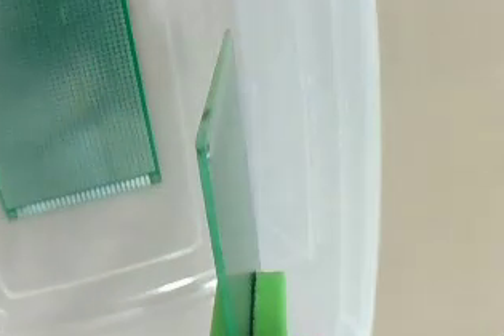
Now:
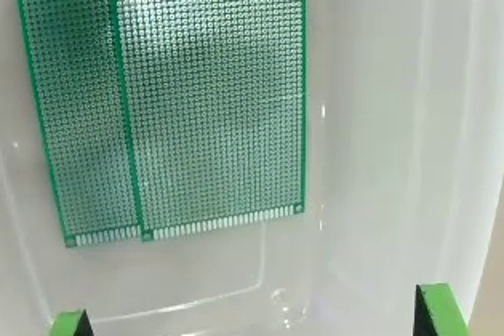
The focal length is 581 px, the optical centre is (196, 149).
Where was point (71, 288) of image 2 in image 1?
[21, 258]
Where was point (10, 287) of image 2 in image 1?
out of view
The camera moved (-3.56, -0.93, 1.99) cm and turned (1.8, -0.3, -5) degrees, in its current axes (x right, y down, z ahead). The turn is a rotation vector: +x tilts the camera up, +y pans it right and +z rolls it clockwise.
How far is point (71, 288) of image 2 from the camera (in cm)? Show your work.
Match in image 1: (21, 258)
Lens distortion: too large to triangulate
Depth by eye: about 27.3 cm
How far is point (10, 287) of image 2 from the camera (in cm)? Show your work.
Match in image 1: out of view, so can't triangulate
Depth by eye: about 26.5 cm
